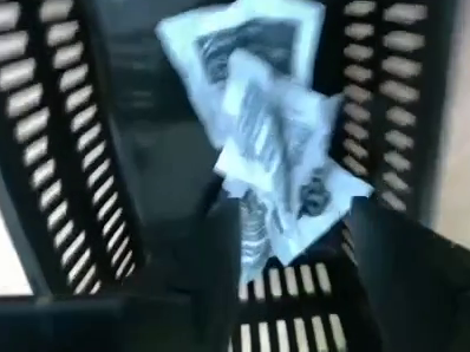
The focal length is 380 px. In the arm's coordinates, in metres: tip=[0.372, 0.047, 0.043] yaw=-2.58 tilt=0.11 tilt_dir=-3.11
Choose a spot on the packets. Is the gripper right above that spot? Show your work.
Packets: pixel (261, 121)
Where the gripper would land: (284, 182)
Offset right in the image: about -0.007 m
Offset up in the image: about 0.020 m
Image right, in the arm's axes = (cos(yaw), sin(yaw)) = (cos(-2.58), sin(-2.58)) = (-0.846, -0.533)
Image up, in the arm's axes = (-sin(yaw), cos(yaw)) = (0.533, -0.846)
Move = offset right * image right + offset up * image up = -0.007 * (-0.846, -0.533) + 0.020 * (0.533, -0.846) = (0.017, -0.013) m
New position = tip + move = (0.372, 0.047) + (0.017, -0.013) = (0.389, 0.034) m
Distance to move = sqrt(0.017^2 + (-0.013)^2) = 0.021 m
Lined up (within 0.02 m)? 0.021 >= 0.02, so no
